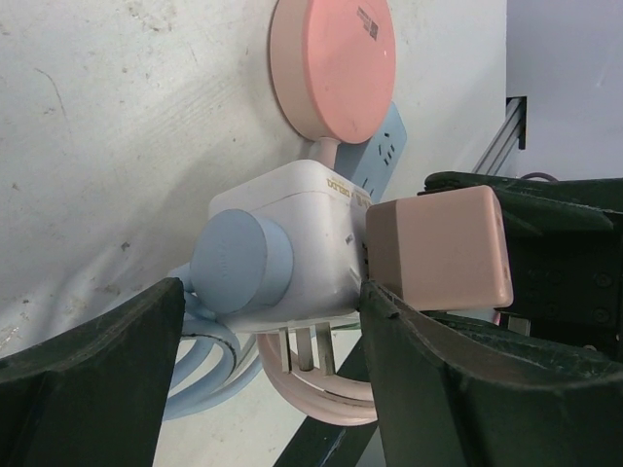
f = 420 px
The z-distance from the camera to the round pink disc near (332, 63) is 9.4 inches.
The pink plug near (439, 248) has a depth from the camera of 5.7 inches.
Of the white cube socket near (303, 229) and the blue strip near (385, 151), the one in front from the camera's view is the white cube socket.
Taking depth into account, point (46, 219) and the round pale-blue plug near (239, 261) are 3.2 inches apart.
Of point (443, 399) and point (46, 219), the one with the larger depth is point (46, 219).
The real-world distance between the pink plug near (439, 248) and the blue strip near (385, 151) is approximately 7.3 inches.
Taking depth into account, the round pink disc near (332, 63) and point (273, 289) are 6.0 inches apart.
